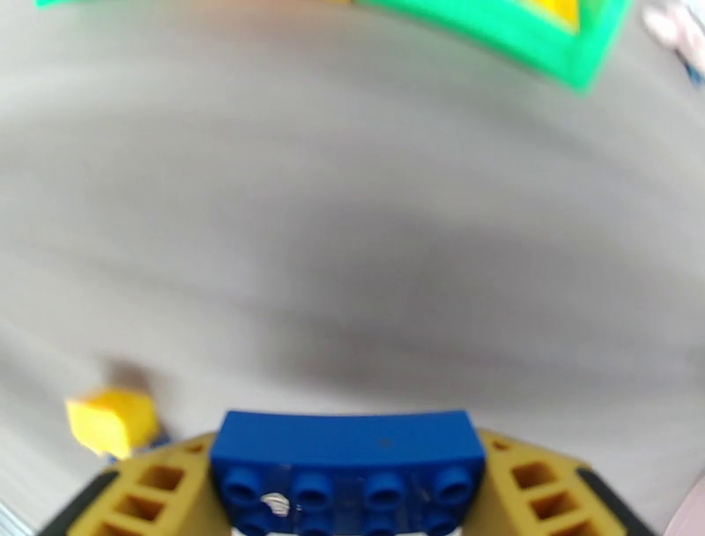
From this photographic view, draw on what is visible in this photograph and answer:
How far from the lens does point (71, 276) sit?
5.85 inches

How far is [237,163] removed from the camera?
153mm

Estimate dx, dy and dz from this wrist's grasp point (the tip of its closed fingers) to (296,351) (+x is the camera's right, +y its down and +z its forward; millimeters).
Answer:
(-24, -16, 62)

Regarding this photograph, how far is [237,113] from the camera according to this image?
0.154 m

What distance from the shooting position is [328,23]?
156 mm

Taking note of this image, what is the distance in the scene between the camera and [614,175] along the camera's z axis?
0.524 feet

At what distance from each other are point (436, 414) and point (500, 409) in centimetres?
9.6

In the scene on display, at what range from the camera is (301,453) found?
0.220 ft

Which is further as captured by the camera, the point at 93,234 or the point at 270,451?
the point at 93,234

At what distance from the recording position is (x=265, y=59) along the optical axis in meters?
0.155

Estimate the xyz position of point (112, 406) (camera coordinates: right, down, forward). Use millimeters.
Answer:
(-104, 59, 127)

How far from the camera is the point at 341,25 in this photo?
0.156 m

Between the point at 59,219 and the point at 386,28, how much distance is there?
20.2 cm

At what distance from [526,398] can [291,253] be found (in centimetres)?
13.0

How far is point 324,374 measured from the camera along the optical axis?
0.152 meters

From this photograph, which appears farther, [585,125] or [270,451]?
[585,125]

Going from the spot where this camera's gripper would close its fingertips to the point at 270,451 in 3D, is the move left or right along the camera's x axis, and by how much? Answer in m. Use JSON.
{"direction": "left", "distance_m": 0.018}

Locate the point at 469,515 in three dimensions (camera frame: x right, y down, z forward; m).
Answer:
(0.025, 0.051, 0.061)

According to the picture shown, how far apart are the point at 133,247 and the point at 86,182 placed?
5.1 centimetres

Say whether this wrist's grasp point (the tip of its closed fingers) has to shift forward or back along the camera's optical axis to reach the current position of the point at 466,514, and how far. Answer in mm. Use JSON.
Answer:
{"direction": "back", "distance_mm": 27}

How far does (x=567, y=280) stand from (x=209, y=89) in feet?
0.651

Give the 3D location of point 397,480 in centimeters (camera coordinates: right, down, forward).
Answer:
(1.0, 4.2, 6.5)

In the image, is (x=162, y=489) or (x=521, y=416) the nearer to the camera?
(x=162, y=489)

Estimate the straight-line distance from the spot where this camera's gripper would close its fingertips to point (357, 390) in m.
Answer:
0.062

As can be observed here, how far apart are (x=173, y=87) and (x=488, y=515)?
206 millimetres
